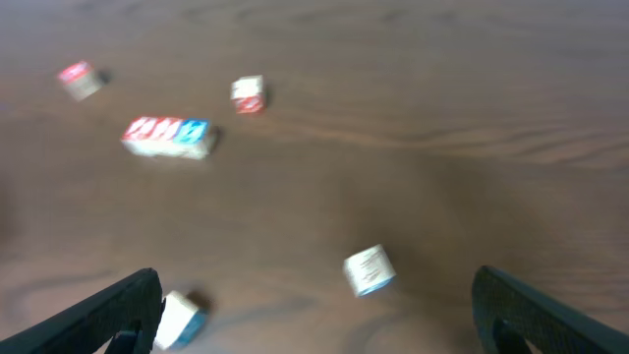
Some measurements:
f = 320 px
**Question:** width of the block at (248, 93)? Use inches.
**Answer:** 1.6 inches

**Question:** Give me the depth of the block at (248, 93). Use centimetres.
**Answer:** 39.0 centimetres

